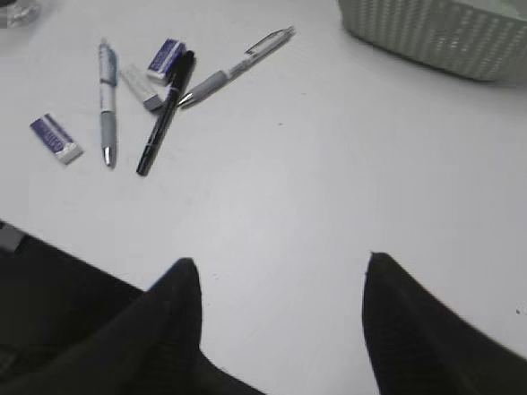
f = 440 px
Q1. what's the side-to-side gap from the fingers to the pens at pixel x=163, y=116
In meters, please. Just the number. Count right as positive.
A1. -0.102

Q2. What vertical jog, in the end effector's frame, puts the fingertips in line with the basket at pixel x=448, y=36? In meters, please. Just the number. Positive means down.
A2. -0.043

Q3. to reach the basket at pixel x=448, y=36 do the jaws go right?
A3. yes

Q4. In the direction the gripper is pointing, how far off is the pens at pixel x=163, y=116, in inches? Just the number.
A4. 11.5

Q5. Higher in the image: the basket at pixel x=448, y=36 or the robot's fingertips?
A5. the basket at pixel x=448, y=36

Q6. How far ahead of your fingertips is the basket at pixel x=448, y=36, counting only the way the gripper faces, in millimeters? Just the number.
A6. 297

